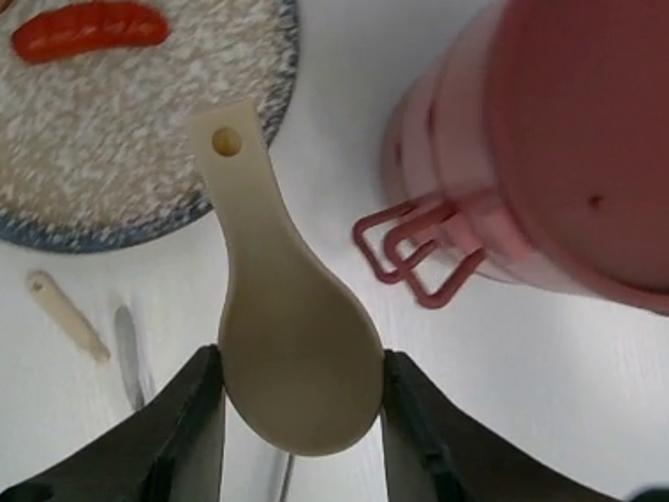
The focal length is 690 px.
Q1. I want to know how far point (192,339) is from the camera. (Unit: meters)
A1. 0.453m.

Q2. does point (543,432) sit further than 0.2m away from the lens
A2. Yes.

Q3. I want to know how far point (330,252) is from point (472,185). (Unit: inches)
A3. 8.2in.

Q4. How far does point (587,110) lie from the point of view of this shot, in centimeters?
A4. 24.5cm.

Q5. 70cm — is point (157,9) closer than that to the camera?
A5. Yes.

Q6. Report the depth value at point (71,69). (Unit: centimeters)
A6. 43.2cm.

